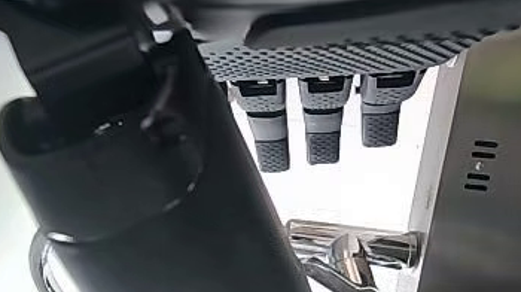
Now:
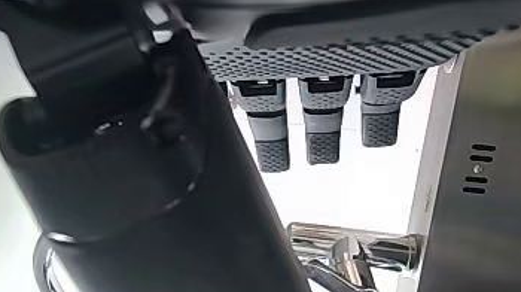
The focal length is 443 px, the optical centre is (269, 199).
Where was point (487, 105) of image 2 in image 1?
[490, 101]
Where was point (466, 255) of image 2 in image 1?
[467, 253]
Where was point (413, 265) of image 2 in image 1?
[413, 263]
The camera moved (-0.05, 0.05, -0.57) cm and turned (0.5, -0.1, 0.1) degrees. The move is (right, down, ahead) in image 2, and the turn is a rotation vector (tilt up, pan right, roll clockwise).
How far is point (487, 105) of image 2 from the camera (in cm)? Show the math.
Same point in image 1: (490, 101)
Lens distortion: small
With the camera's turn undone = (490, 101) rotated by (-0.5, 0.1, -0.1) degrees = (490, 105)
Disparity in x = 490 - 487 = 3 px, too small to triangulate
Depth by eye: about 37.9 cm
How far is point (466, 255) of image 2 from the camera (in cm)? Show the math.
Same point in image 1: (467, 253)
Lens distortion: small
With the camera's turn undone = (467, 253) rotated by (-0.5, 0.1, -0.1) degrees = (468, 257)
Disparity in x = 468 - 466 = 2 px, too small to triangulate
Depth by eye: about 41.6 cm
